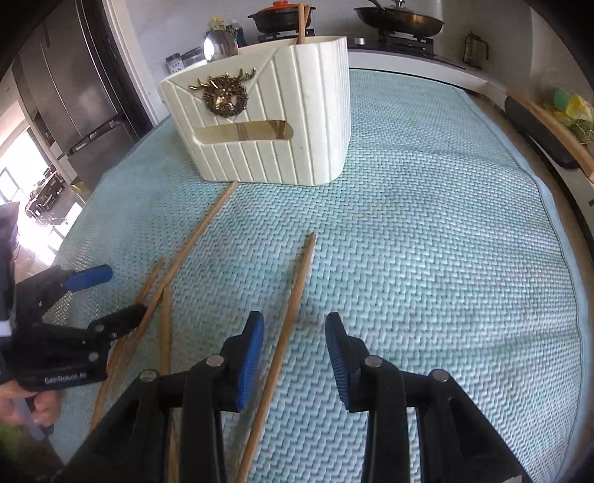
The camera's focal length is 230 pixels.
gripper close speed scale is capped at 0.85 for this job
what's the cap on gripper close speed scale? 0.85
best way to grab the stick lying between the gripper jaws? pinch gently across its thin width, near the middle
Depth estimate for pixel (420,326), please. 121 mm
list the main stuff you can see wooden sticks, white container, blue woven cloth, pans, stove, fridge, grippers
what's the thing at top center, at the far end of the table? white ribbed plastic basket
